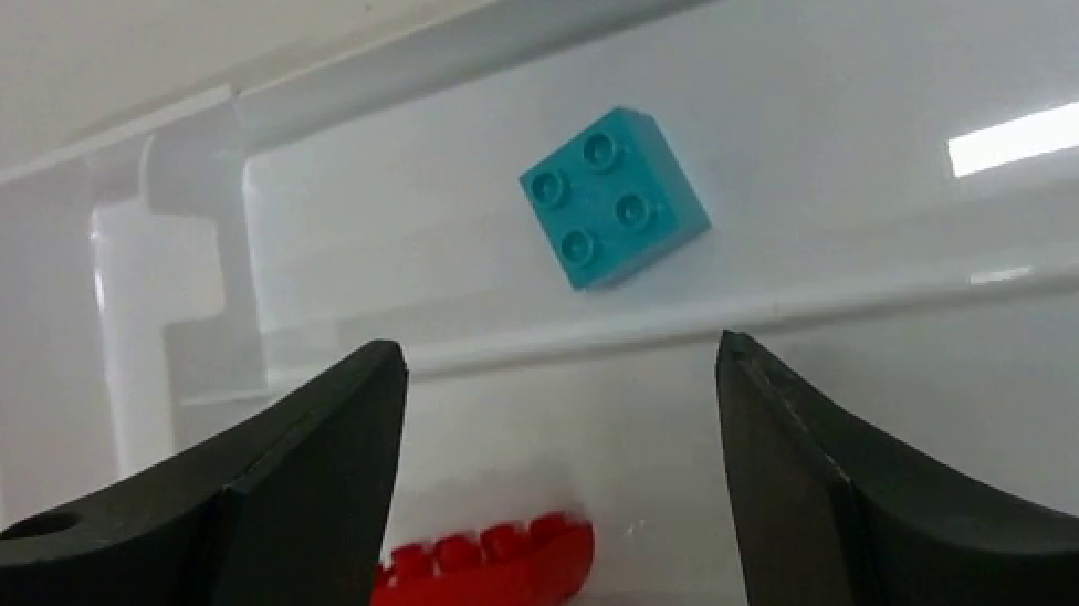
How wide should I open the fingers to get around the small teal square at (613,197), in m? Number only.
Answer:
0.035
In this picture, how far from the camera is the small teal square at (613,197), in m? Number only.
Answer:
0.196
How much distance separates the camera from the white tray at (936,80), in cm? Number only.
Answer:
18.3
